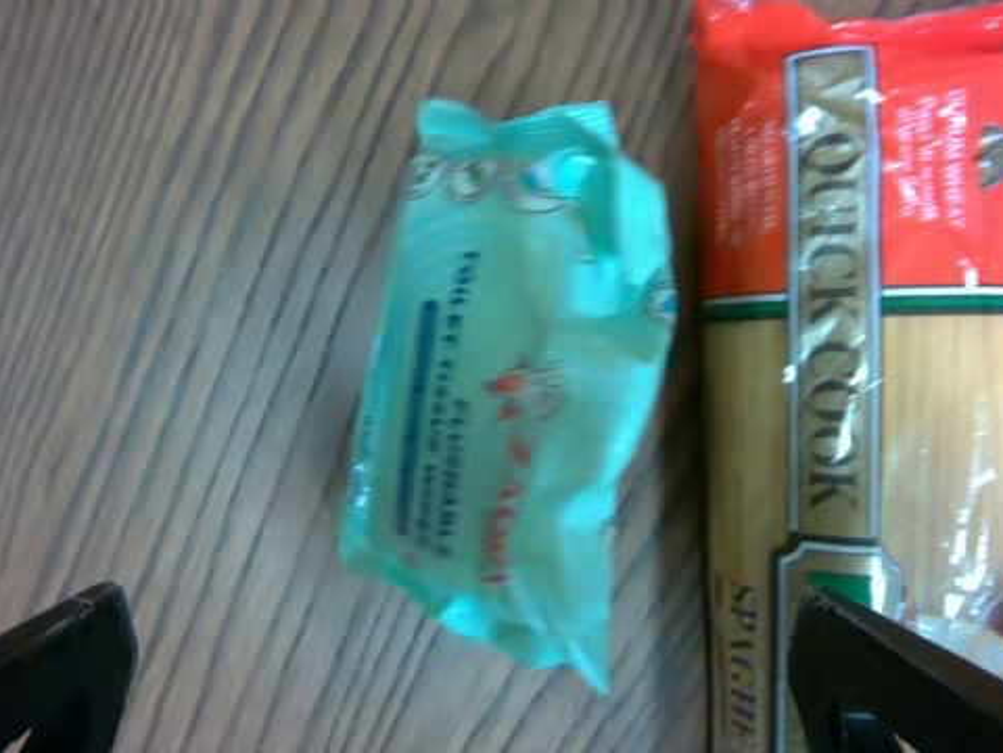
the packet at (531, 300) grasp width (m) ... 0.058
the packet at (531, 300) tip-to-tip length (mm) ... 105
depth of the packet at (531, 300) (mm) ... 126
